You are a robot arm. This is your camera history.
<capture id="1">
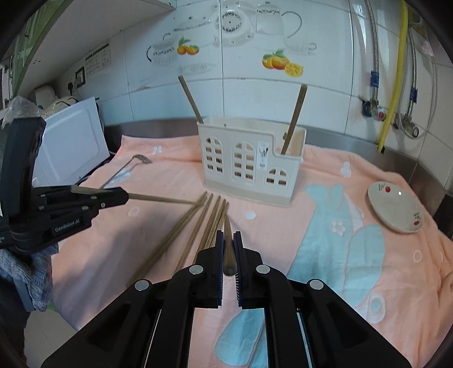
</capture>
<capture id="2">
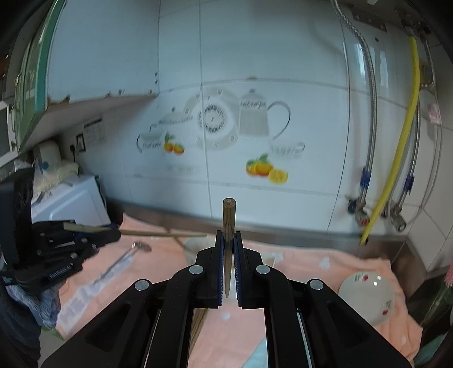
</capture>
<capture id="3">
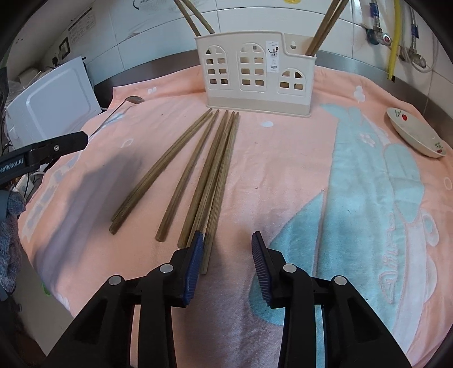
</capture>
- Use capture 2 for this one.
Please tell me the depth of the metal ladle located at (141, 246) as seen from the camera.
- 0.503 m
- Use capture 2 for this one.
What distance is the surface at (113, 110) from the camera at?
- 0.438 m
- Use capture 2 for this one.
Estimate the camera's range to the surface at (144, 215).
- 0.567 m
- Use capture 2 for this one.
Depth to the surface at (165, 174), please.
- 0.484 m
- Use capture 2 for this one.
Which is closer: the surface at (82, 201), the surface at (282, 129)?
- The surface at (282, 129)
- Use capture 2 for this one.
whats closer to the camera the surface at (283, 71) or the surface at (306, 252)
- The surface at (283, 71)
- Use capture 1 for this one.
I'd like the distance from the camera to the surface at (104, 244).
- 0.250 m
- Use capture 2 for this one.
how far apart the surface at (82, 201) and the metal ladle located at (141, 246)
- 0.268 m
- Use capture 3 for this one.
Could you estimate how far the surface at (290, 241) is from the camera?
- 0.125 m
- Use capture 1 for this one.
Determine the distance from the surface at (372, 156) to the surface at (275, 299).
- 0.492 m
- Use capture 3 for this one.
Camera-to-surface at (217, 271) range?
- 0.116 m
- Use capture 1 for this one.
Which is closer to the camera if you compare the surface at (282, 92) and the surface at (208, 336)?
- The surface at (208, 336)
